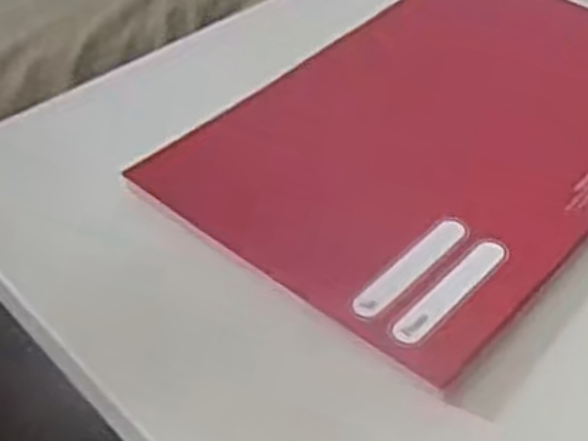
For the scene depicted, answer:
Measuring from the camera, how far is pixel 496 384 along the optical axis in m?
0.34

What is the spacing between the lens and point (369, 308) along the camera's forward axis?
0.36 metres

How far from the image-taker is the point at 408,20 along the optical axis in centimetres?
51.0

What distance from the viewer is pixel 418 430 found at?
0.33 m

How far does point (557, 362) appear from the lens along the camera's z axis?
0.34m

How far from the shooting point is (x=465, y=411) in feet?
1.10
